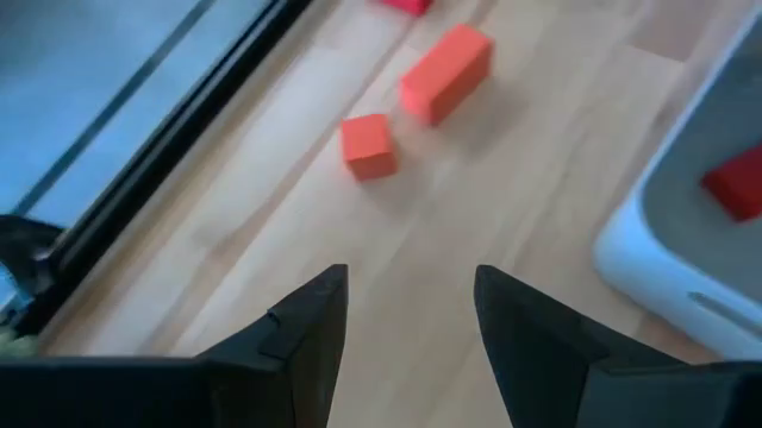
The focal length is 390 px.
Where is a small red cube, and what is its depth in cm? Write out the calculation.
Position in the image: (368, 145)
Endpoints: (361, 117), (374, 178)
Apparent size = √((374 − 361)² + (178 − 117)²) = 62 px
Physical size ≈ 4.1 cm
Depth = focal length × physical size / apparent size = 390 × 4.1 / 62 = 25.8 cm
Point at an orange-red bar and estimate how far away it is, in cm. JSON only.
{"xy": [447, 74], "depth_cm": 24.7}
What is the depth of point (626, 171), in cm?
23.3
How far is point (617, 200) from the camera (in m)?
0.23
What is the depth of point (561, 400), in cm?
6.7
